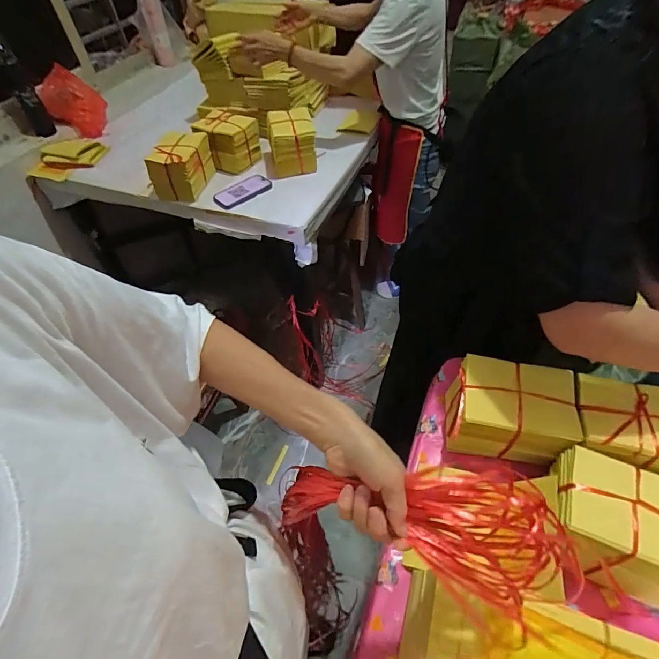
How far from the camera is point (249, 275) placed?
70.01 inches

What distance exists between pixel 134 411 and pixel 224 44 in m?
1.280

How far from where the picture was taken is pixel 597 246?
1.655 feet

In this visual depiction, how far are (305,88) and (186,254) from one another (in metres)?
0.867

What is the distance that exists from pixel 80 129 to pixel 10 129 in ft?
0.652

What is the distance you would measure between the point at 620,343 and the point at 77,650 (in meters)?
0.577

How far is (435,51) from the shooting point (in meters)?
1.068

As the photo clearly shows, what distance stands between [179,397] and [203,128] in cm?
96.6

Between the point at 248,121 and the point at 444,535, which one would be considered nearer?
the point at 444,535

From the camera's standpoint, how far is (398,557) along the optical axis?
0.599 metres

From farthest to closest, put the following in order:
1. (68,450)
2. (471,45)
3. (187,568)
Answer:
(471,45) > (187,568) > (68,450)

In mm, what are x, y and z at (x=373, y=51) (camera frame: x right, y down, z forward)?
(119, -752, 1040)

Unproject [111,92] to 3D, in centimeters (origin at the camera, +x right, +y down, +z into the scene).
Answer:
(-88.7, -96.7, 155.6)

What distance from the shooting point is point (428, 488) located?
0.369 meters

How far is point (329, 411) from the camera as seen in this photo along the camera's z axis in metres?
0.385

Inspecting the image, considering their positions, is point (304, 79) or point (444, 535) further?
point (304, 79)

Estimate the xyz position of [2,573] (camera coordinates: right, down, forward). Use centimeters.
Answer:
(-12.6, 9.4, 15.0)

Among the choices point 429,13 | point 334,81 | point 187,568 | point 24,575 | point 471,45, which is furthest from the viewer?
point 471,45

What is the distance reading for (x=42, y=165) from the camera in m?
1.260

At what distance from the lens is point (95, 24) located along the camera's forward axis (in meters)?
1.720

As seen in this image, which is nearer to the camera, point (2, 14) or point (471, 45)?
point (2, 14)

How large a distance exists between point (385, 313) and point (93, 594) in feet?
5.567

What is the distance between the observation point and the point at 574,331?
490 mm
